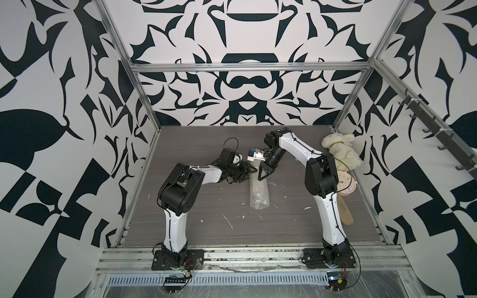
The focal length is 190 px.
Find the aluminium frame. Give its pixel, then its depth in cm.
(120, 272), 72.6 cm
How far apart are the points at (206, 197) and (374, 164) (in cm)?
84.5
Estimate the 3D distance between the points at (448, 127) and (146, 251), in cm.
118.0
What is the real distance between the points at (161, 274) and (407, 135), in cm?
110.6
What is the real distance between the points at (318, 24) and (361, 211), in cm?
87.2
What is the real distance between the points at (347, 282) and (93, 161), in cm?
107.8
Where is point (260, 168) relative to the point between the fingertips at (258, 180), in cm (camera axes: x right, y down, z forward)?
0.7, -6.1, -2.9
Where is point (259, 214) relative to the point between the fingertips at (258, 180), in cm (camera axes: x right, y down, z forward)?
0.2, 15.6, -1.8
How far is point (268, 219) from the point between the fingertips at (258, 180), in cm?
18.2
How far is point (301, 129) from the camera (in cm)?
125.1
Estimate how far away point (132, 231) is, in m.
0.839
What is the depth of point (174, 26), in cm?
82.2
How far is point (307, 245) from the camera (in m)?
0.805
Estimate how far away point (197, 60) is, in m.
0.930
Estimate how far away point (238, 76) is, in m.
1.007
